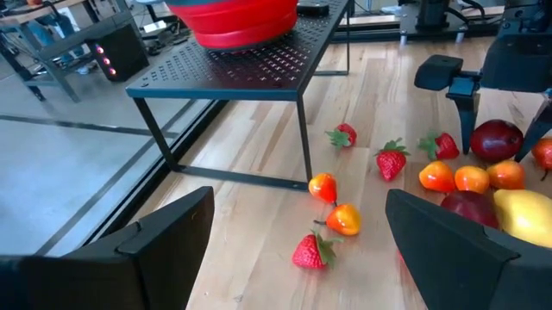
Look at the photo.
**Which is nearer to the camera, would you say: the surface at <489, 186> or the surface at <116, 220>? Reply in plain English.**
The surface at <489, 186> is closest.

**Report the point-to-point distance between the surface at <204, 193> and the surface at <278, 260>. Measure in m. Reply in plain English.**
0.204 m or so.

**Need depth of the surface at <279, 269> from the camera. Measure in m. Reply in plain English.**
I'd say 0.272 m.

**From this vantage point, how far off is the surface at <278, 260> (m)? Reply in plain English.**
Its depth is about 0.280 m.

